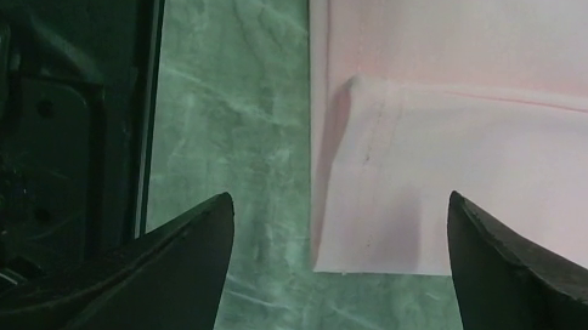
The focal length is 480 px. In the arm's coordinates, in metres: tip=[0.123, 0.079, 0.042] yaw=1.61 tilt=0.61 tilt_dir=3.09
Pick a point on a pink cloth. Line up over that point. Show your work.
Pink cloth: at (521, 16)
Where the gripper would land: (336, 169)
Offset right in the image ≈ 0.068 m
Offset up in the image ≈ 0.056 m
Image right, in the arm's axes = (cos(yaw), sin(yaw)) = (cos(1.61), sin(1.61)) = (-0.039, 0.999)
Image up, in the arm's axes = (-sin(yaw), cos(yaw)) = (-0.999, -0.039)
Move = offset right × image right + offset up × image up = 0.068 × (-0.039, 0.999) + 0.056 × (-0.999, -0.039) = (-0.059, 0.066) m
Target = tip + move = (0.123, 0.079) + (-0.059, 0.066) = (0.064, 0.145) m
Distance to move = √((-0.059)² + 0.066²) = 0.089 m
Lined up already (within 0.02 m)? 0.089 ≥ 0.02, so no
